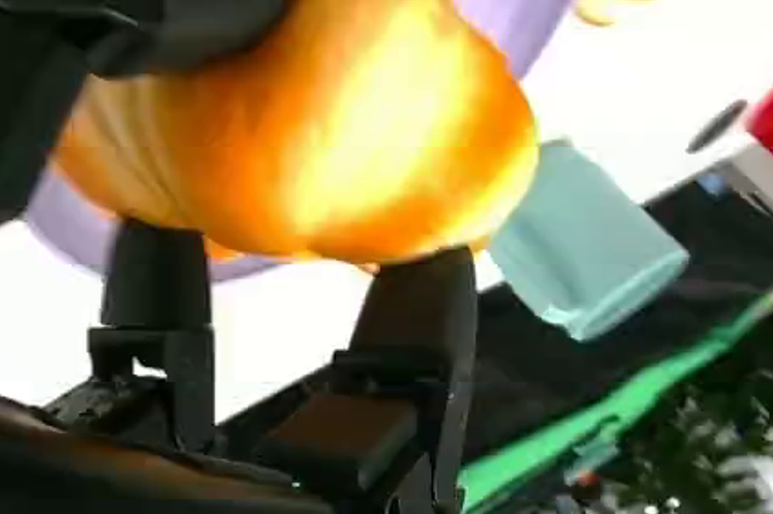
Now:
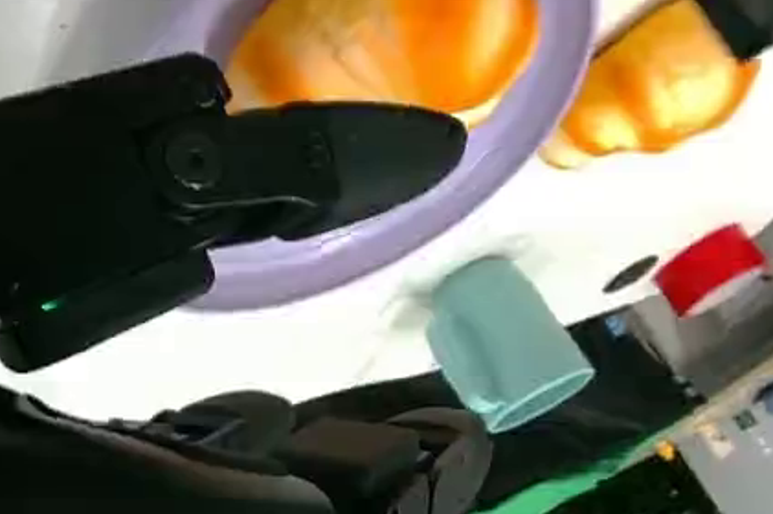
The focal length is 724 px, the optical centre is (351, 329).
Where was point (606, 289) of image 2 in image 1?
[692, 148]
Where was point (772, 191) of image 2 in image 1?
out of view
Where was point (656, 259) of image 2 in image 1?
[744, 104]
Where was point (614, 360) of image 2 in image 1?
[714, 223]
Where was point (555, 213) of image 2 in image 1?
[612, 78]
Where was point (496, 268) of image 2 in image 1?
[553, 156]
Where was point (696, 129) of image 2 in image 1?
out of view
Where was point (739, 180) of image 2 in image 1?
out of view
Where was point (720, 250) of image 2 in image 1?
out of view
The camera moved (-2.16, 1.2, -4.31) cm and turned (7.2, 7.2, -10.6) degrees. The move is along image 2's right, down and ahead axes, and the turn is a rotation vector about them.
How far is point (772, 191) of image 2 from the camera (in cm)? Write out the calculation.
In image 1: out of view, so can't triangulate
Depth by eye ≈ 65.5 cm
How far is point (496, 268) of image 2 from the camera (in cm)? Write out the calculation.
In image 1: (553, 156)
Lens distortion: small
With the camera's turn undone = (553, 156) rotated by (-7.2, -7.2, 10.6) degrees = (474, 283)
Disparity in x = 474 - 496 = -22 px
Pixels from centre = 474 - 351 = 123 px
Depth = (focal length · move right - pixels from centre · move ahead) / disparity = (724 · (-2.16) - 123 · (-4.31)) / (-22) = (-1563.84 - (-530.13)) / (-22) = -1033.71 / (-22) = 47.0 cm
